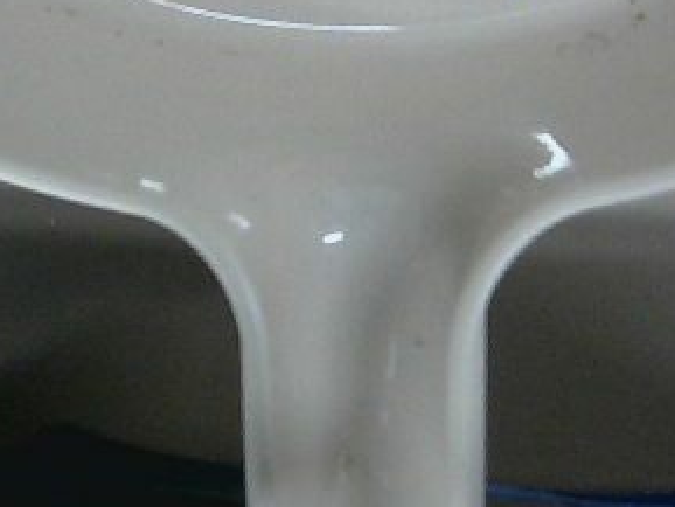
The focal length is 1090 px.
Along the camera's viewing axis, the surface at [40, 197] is 241 millimetres out.
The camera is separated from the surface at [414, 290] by 156 millimetres.
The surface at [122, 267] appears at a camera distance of 248 millimetres.
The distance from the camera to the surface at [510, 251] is 178 millimetres.
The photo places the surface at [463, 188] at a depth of 164 millimetres.
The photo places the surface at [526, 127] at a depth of 171 millimetres.
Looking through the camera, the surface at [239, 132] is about 173 millimetres away.
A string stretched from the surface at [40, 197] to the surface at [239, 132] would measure 86 millimetres.
